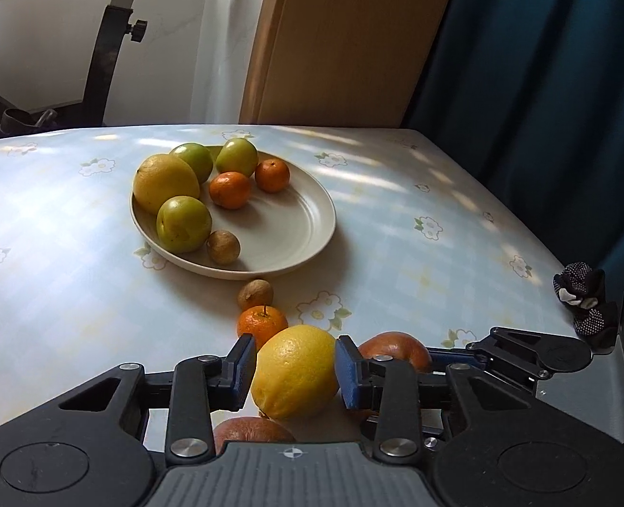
Behind the spot at (157, 339), at a greater camera distance, sits the spot at (497, 118), by 345 mm.
Going straight from the spot at (532, 111) to the spot at (497, 118) covers 77 mm.
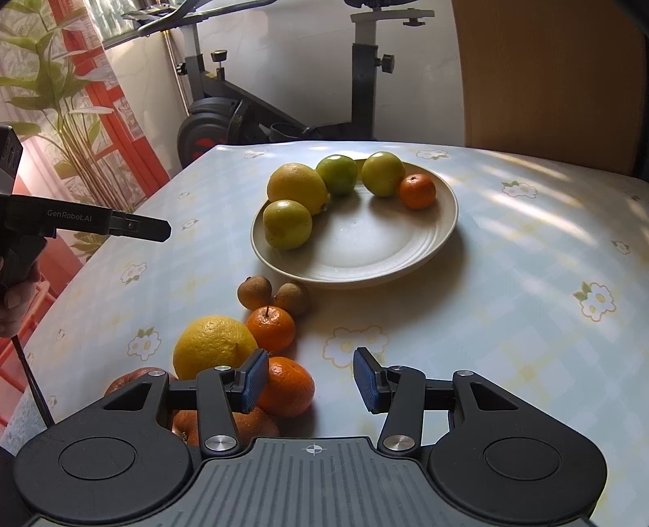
Behind the spot at (88, 264), at a greater camera distance, sits the spot at (234, 68), by 583 mm.
Going straight from the spot at (88, 264) to the spot at (234, 68) covers 1051 mm.
